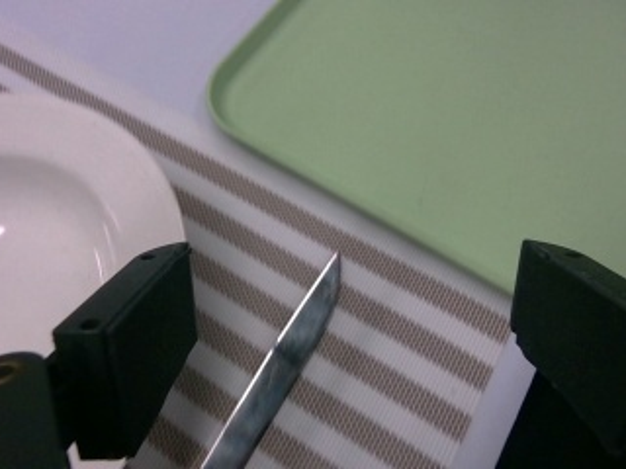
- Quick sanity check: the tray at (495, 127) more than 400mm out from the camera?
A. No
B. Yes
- A.
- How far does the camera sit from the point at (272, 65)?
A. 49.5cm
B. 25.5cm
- B.
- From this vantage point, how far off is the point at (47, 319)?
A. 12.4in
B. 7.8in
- B.
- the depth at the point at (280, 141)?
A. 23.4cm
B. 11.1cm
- A.
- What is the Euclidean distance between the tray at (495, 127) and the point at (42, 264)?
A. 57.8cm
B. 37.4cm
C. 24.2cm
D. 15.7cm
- C.
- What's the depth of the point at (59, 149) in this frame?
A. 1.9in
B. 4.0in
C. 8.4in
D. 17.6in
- C.
